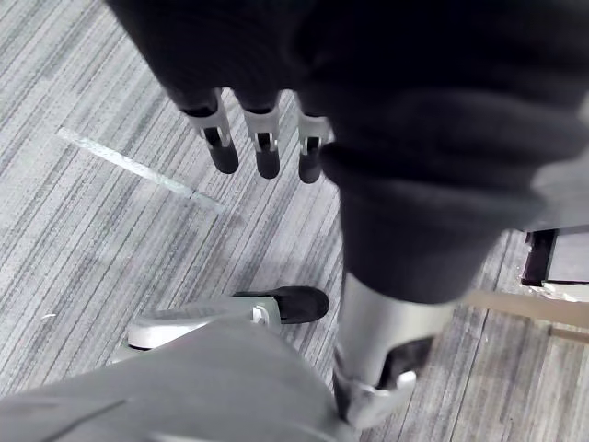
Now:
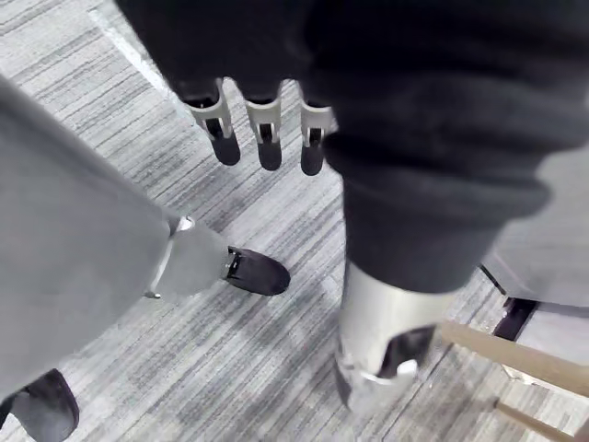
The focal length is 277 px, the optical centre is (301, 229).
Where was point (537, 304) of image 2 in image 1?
[556, 231]
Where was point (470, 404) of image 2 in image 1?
[527, 341]
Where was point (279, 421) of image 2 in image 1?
hidden
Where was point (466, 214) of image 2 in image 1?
on the gripper
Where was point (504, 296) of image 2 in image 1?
[524, 233]
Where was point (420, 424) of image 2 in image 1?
[489, 376]
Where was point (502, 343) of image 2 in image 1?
[538, 298]
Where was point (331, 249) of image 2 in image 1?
hidden
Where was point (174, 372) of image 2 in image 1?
hidden
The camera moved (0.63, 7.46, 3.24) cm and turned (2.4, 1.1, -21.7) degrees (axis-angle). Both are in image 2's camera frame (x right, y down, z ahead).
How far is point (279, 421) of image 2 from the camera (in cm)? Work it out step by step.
Match in image 1: hidden, so can't triangulate
Depth ≈ 49.9 cm
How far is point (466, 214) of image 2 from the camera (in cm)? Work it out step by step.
Match in image 1: it moves with the camera, so can't triangulate
Depth ≈ 6.9 cm
